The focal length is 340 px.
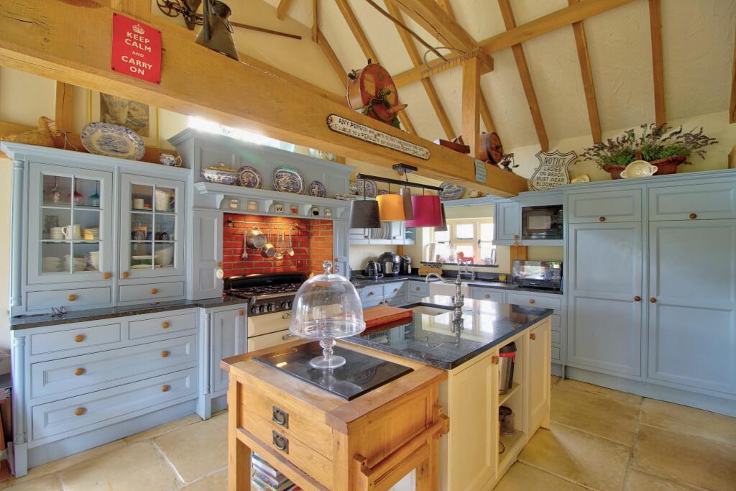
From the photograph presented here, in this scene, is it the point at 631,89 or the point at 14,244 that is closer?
the point at 14,244

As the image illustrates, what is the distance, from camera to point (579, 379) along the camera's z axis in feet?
12.4

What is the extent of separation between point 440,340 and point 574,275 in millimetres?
2631

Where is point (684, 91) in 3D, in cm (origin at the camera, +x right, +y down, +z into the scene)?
(325, -158, 354)

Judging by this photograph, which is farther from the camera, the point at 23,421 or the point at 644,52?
the point at 644,52

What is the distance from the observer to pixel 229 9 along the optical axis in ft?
5.00

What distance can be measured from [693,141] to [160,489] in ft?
17.5

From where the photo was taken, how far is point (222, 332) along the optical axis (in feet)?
9.71

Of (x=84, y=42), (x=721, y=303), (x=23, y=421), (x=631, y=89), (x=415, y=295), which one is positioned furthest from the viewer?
(x=415, y=295)

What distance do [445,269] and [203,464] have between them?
4.19 m

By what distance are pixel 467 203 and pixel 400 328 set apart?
3.33m

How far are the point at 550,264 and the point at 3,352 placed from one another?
5207 millimetres

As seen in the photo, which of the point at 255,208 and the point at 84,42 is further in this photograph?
the point at 255,208

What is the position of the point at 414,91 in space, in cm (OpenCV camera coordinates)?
(65, -215, 483)

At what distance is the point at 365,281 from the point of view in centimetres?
485

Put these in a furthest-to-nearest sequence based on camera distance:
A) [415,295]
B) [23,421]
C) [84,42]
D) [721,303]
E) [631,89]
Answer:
[415,295]
[631,89]
[721,303]
[23,421]
[84,42]

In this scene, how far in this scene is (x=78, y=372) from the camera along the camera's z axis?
237 centimetres

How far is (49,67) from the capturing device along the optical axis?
1.14 metres

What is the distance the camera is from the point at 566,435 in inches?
106

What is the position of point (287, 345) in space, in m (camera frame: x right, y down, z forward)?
(-0.44, 0.55, 1.88)

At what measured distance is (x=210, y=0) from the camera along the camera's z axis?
1.47 m

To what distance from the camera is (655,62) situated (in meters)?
3.39

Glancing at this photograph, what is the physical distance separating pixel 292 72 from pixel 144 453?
430 cm
